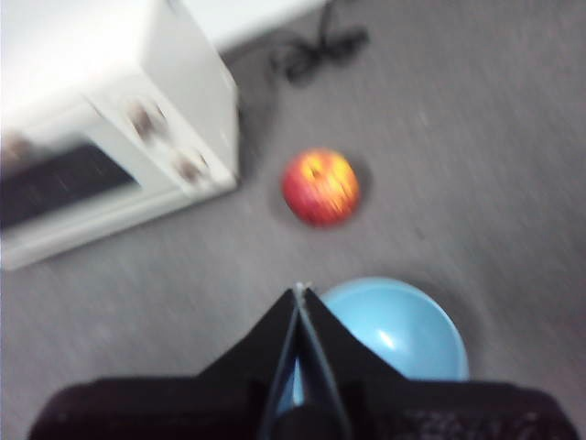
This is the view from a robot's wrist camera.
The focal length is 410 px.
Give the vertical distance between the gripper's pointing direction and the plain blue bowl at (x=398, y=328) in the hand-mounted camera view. Down 12.9 cm.
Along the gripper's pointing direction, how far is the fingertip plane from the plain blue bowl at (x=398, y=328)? 16.1 cm.
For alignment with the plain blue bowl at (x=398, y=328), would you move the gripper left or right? Right.
